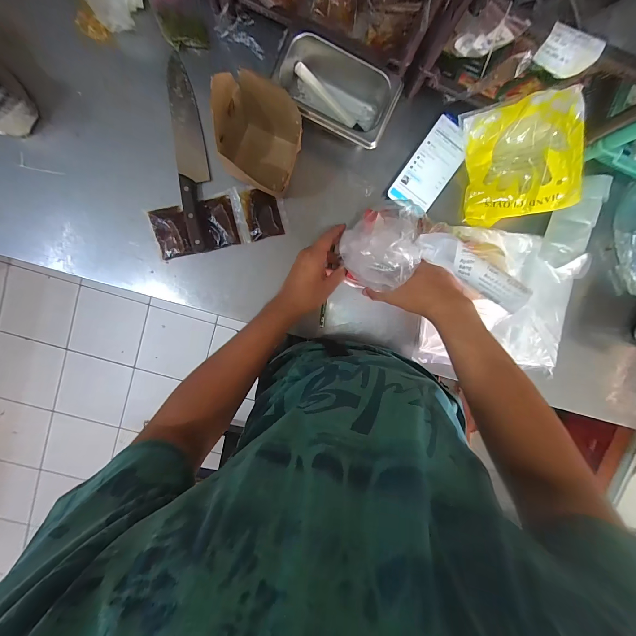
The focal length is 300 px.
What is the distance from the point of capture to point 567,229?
1.641ft

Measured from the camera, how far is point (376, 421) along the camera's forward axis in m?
0.287

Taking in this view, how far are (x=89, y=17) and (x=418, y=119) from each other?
1.688 feet

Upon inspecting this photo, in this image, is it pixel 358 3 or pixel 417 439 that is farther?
pixel 358 3

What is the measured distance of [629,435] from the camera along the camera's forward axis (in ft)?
1.967

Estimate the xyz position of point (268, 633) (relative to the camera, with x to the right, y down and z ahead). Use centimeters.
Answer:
(-2.3, 14.4, 13.7)

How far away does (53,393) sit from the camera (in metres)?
1.457

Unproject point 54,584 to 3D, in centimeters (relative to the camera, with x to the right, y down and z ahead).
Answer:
(-13.5, 13.7, 15.4)

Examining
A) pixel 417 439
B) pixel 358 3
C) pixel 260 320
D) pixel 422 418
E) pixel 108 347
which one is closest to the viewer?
pixel 417 439

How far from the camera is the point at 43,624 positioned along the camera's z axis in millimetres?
139

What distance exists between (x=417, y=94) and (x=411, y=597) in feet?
2.008

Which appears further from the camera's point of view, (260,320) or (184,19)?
(184,19)

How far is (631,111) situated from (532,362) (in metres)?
0.374

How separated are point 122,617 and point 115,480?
0.443ft

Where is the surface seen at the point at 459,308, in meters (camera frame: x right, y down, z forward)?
(0.166, -0.011, 0.352)

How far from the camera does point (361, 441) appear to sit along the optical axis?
0.860 ft

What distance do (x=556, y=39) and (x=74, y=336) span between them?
1.833 m

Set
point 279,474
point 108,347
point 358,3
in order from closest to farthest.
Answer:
point 279,474 < point 358,3 < point 108,347

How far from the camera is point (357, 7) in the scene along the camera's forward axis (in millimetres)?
440

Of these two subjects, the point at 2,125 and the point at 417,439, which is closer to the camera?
the point at 417,439

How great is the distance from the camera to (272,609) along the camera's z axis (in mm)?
145

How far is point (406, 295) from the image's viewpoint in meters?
0.395

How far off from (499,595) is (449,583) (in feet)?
0.088
